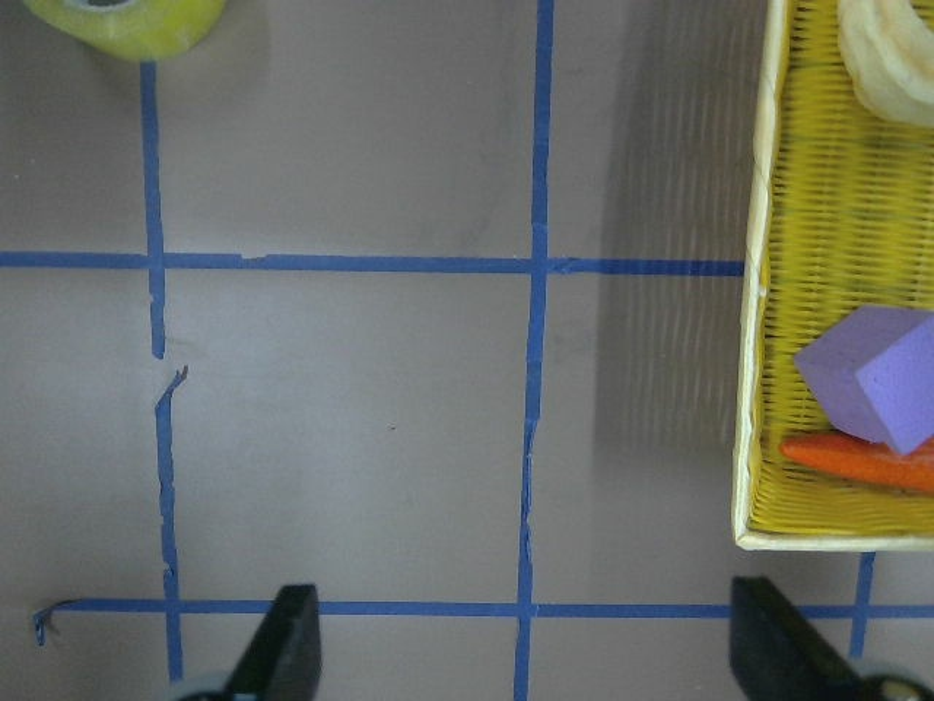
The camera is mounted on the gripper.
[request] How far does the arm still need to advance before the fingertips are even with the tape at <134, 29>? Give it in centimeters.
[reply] 23.7
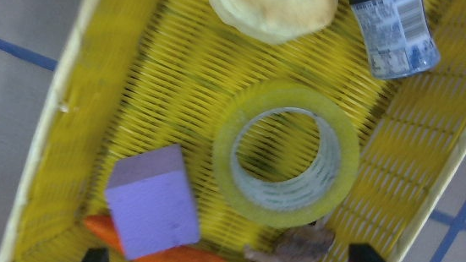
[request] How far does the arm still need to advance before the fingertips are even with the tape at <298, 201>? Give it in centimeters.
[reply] 15.0
